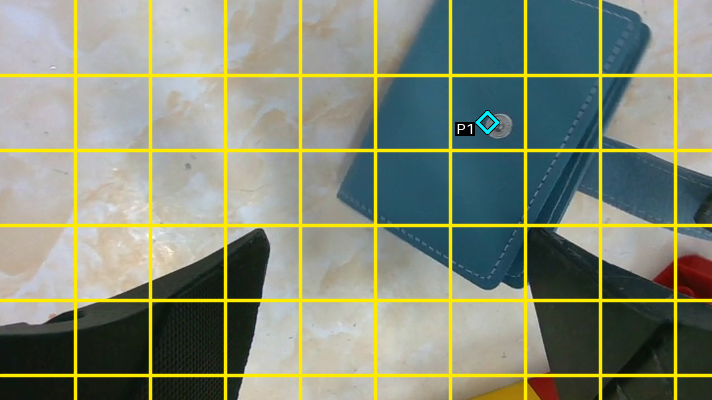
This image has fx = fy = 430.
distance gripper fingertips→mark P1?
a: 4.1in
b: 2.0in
b
